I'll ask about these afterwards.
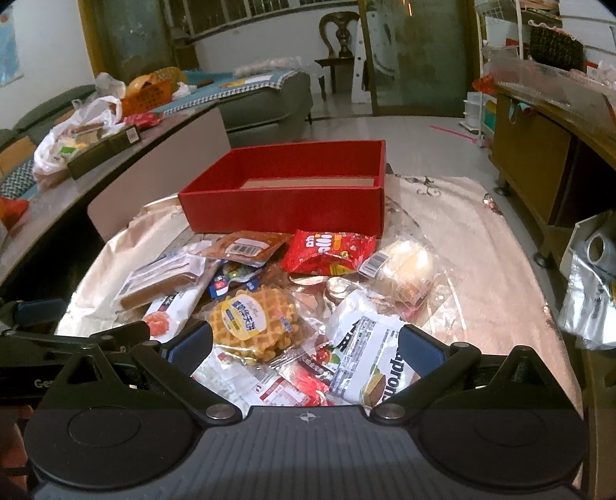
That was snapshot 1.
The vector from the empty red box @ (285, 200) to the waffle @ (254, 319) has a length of 162 mm.
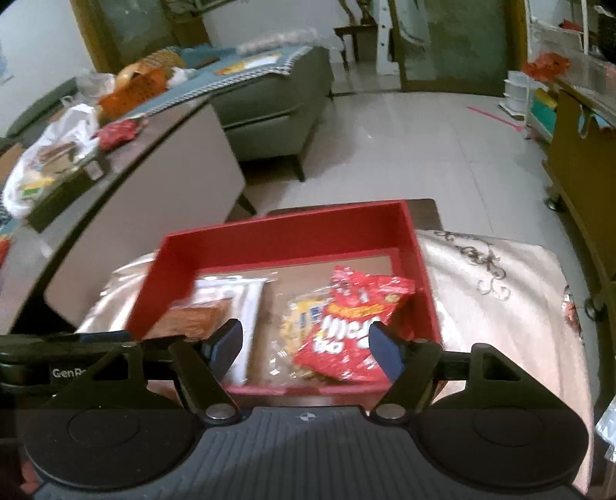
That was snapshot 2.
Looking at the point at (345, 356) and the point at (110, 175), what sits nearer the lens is the point at (345, 356).
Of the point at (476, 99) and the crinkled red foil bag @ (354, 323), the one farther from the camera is the point at (476, 99).
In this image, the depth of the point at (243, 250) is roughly 336 mm.
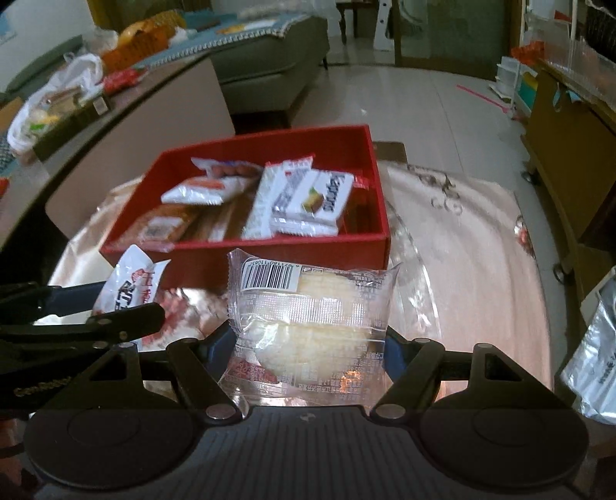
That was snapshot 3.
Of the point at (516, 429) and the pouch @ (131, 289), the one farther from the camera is the pouch @ (131, 289).
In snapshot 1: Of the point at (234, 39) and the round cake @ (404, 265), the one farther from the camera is the point at (234, 39).
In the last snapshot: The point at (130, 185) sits 404 mm from the camera.
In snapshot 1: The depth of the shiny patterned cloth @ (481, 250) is 305 mm.
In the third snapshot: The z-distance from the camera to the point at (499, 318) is 219 mm.
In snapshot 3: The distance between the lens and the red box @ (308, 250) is 220 mm.
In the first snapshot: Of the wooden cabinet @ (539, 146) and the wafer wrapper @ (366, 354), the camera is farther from the wooden cabinet.
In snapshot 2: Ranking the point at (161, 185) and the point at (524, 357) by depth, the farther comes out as the point at (161, 185).
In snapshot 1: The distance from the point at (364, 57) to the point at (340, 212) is 2130 mm.
